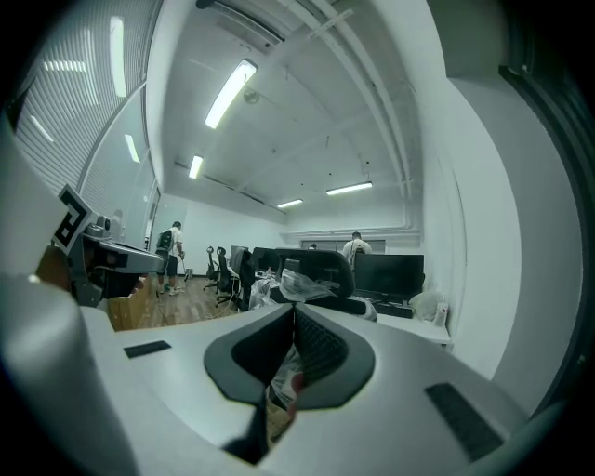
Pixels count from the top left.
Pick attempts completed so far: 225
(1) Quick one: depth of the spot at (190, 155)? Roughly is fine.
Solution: 3.1 m from the camera.
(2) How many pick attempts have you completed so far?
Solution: 225 pick attempts
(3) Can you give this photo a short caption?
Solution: A fisheye view of an office with computer monitors, office chairs and a few people in the background.
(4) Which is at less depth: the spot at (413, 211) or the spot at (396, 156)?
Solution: The spot at (396, 156) is the nearer one.
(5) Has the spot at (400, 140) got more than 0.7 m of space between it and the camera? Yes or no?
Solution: yes
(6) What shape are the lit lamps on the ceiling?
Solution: They are long, narrow rectangles.
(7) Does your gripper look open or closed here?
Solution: My gripper looks mostly closed, with its fingertips together at the far end.
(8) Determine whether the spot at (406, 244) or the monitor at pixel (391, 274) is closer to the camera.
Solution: It's the monitor at pixel (391, 274).
